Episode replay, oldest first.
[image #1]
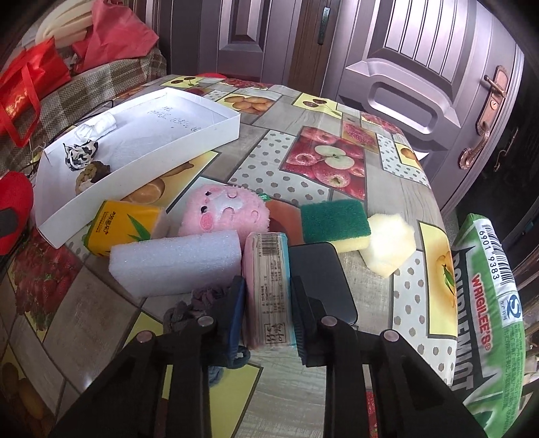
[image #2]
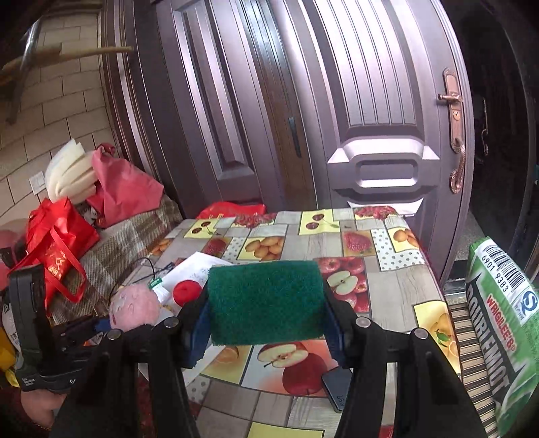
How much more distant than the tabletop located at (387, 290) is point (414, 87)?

159 mm

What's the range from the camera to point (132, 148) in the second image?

807 mm

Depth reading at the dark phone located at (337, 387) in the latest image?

201 mm

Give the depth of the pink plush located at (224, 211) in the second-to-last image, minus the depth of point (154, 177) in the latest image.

-727 mm

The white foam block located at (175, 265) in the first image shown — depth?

115 mm

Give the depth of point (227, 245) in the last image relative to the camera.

625 mm

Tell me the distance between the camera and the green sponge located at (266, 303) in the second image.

95 mm

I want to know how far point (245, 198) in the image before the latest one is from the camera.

164 mm

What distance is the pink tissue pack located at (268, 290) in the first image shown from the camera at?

110 mm

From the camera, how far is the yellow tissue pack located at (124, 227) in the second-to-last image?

143 mm

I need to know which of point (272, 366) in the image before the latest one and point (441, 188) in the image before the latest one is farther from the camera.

point (441, 188) in the image before the latest one

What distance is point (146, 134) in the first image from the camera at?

282 mm

